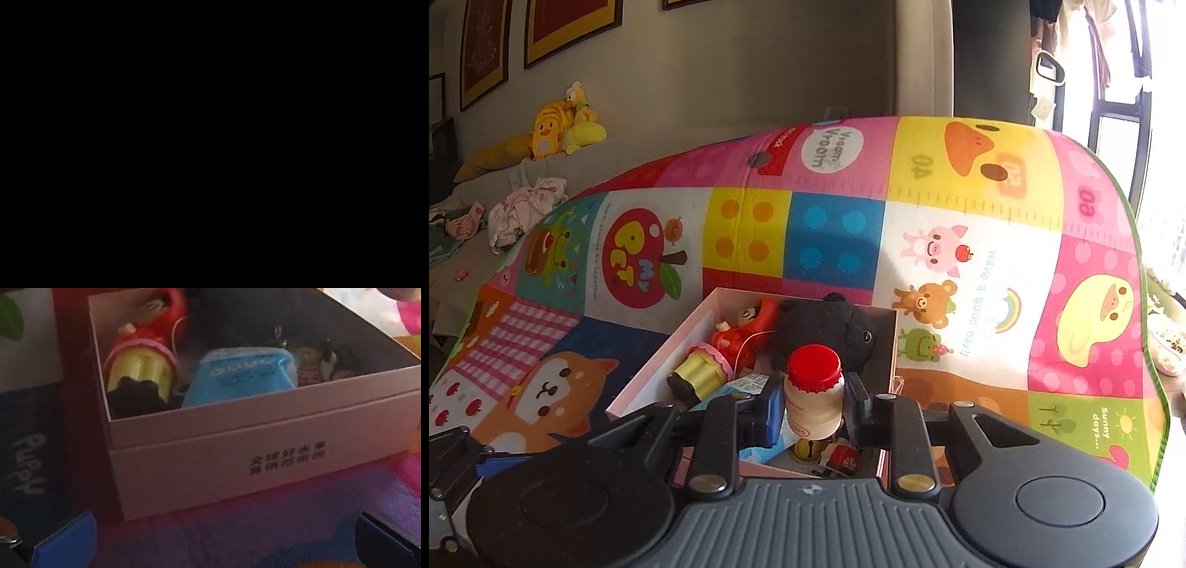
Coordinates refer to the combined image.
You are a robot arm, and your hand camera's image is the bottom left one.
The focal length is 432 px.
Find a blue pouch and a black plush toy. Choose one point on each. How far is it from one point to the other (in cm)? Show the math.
Blue pouch: at (240, 376), depth ≈ 25.7 cm
Black plush toy: at (251, 307), depth ≈ 32.7 cm
Difference in the image plane ≈ 6.1 cm
Depth difference = 32.7 - 25.7 = 7.0 cm
Distance = √(difference in the image plane² + depth difference²) = √(6.1² + 7.0²) = 9.3 cm
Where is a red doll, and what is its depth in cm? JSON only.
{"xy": [145, 345], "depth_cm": 29.9}
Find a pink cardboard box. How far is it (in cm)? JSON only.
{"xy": [269, 457], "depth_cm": 24.1}
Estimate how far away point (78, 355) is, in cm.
37.8
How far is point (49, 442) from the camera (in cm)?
29.7
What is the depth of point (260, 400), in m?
0.221
